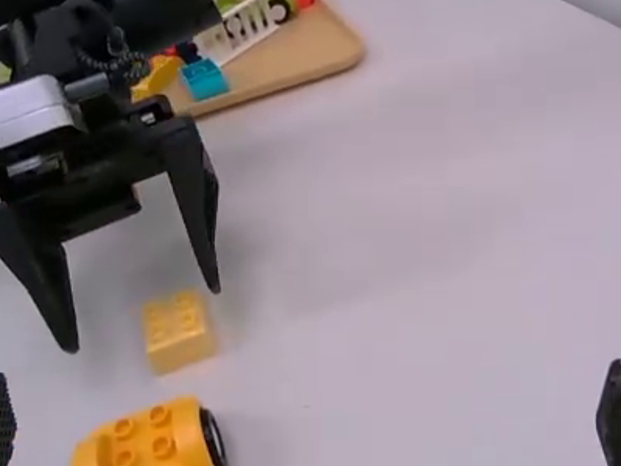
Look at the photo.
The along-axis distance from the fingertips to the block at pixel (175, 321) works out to 18.2 cm.
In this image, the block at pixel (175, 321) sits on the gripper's left.
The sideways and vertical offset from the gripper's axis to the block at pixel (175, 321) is 6.6 cm to the left and 13.6 cm down.
